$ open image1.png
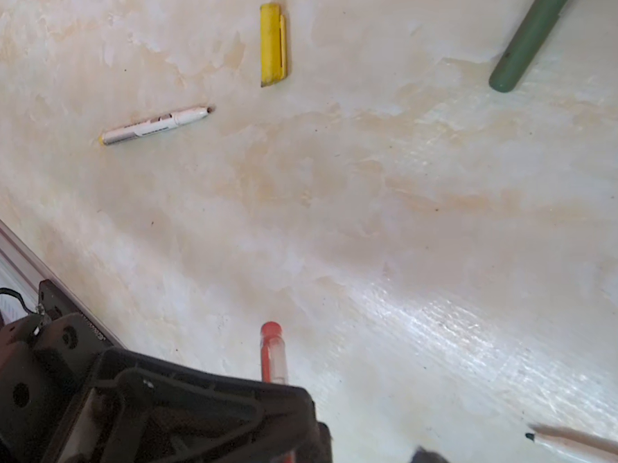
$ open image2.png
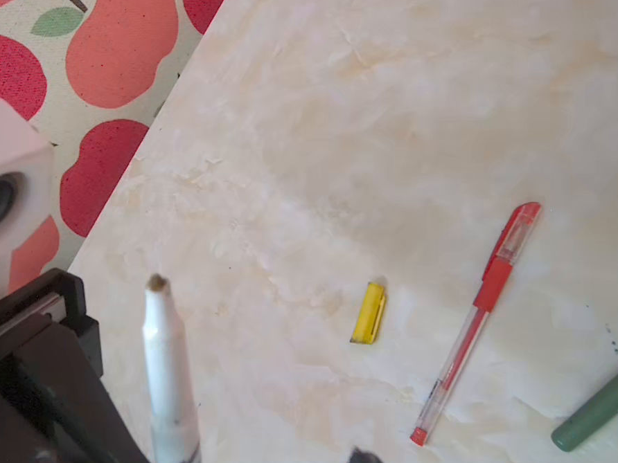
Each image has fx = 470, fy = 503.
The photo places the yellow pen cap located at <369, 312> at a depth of 34.5 centimeters.
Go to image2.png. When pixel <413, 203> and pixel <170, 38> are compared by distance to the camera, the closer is pixel <413, 203>.
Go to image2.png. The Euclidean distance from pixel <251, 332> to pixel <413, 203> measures 16.2 centimeters.
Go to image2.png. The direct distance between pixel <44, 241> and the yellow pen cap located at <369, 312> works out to 50.3 centimeters.
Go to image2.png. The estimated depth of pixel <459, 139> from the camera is 36.3 centimeters.
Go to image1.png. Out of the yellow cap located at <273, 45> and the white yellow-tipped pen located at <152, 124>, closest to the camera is the yellow cap.
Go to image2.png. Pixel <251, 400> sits 37.6 centimeters from the camera.
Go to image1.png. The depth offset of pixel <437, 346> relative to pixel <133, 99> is -8.4 centimeters.
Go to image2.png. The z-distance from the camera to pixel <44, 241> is 61.2 centimeters.
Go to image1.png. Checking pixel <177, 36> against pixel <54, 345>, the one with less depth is pixel <54, 345>.
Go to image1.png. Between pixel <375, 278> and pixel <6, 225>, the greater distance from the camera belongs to pixel <6, 225>.
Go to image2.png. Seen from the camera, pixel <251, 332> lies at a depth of 39.8 centimeters.
